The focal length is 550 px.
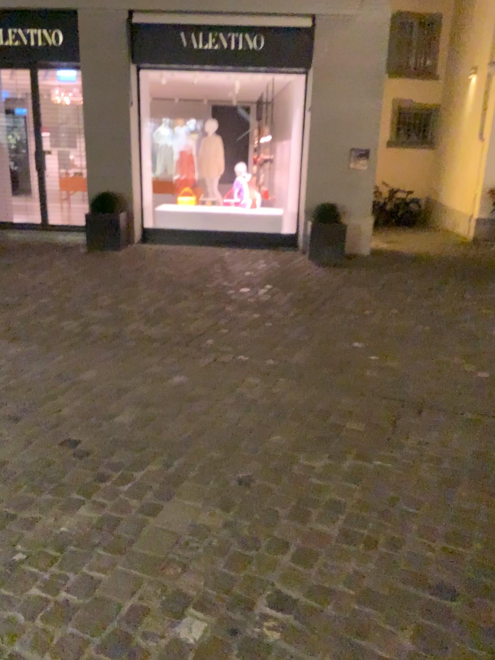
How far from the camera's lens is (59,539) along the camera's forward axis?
2010 mm

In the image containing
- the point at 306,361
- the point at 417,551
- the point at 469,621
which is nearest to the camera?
the point at 469,621

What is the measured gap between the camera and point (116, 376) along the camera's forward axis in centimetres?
350

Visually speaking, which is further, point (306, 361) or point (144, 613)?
point (306, 361)

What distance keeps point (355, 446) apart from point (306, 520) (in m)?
0.69

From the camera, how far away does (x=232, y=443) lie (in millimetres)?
2717

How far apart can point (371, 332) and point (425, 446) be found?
6.06ft

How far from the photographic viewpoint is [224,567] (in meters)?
1.89

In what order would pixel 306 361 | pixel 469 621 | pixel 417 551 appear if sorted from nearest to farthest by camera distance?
pixel 469 621 < pixel 417 551 < pixel 306 361

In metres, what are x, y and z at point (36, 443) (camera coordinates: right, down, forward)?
(-1.01, 0.58, 2.66)

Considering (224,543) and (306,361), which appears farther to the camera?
(306,361)

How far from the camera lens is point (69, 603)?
173cm

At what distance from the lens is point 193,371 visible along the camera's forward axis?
3650 millimetres

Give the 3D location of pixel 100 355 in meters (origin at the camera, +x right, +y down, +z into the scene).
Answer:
(-1.02, 0.23, 3.87)

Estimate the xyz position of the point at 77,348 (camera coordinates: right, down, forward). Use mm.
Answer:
(-1230, 184, 4016)

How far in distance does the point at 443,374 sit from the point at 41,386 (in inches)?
102

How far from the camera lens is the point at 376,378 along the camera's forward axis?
361 cm

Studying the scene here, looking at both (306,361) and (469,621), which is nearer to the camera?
(469,621)

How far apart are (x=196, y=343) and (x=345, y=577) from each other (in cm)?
257

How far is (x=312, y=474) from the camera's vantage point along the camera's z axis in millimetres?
2461

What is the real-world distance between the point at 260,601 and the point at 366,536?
51 cm

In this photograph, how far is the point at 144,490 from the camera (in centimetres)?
231

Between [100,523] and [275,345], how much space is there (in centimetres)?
233
